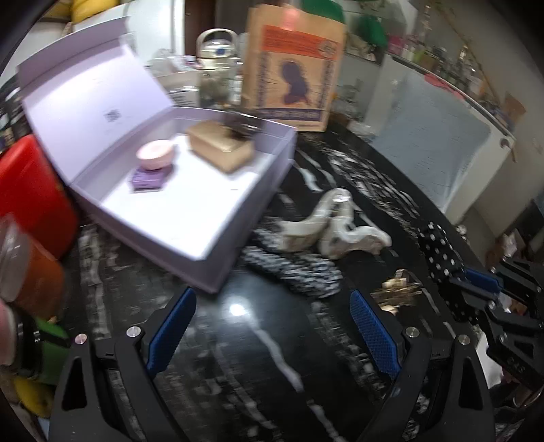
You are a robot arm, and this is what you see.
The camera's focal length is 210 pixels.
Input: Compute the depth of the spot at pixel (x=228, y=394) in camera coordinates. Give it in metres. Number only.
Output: 0.127
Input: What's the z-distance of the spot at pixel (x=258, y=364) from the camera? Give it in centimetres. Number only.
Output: 14.6
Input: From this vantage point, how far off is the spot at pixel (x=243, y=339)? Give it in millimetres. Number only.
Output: 158
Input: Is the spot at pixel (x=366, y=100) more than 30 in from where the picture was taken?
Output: yes
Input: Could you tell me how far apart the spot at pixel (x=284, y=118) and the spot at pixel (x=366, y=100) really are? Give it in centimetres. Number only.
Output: 201.6
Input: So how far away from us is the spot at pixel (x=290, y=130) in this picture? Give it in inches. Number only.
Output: 10.3
